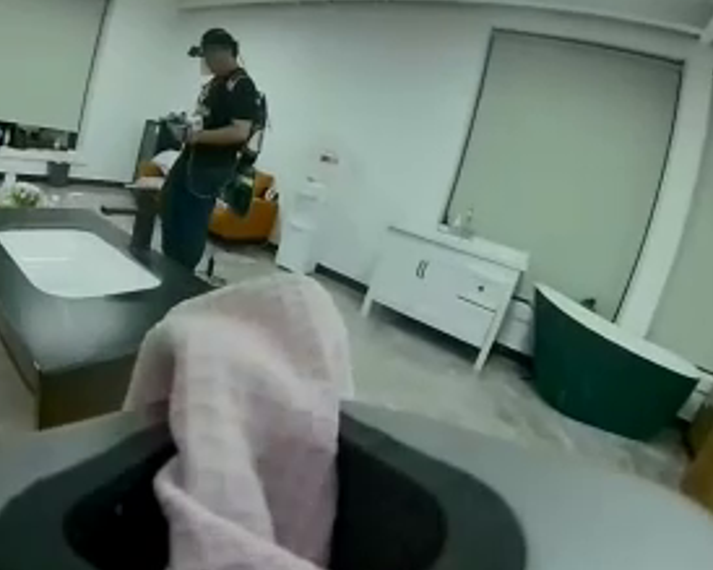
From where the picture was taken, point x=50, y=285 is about 2 feet away.
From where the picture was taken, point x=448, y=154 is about 11 feet away.
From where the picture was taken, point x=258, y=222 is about 13 feet away.
